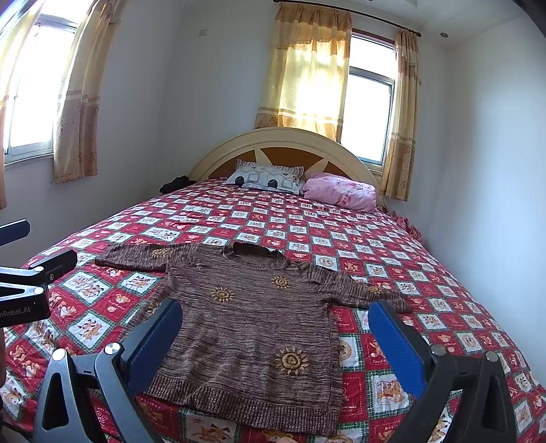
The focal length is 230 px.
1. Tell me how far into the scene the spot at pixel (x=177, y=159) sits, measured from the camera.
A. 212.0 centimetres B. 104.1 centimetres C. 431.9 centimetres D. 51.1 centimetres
A.
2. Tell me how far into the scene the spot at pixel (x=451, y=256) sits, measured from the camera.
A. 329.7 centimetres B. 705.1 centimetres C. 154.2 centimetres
C.
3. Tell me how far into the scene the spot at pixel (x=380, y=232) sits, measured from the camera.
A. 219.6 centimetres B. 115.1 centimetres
B.
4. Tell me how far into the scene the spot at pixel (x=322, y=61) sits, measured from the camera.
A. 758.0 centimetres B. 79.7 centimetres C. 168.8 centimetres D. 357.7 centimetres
C.
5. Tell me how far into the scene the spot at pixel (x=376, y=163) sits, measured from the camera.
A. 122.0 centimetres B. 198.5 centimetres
B.
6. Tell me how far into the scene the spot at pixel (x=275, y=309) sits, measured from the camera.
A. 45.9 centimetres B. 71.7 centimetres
A.
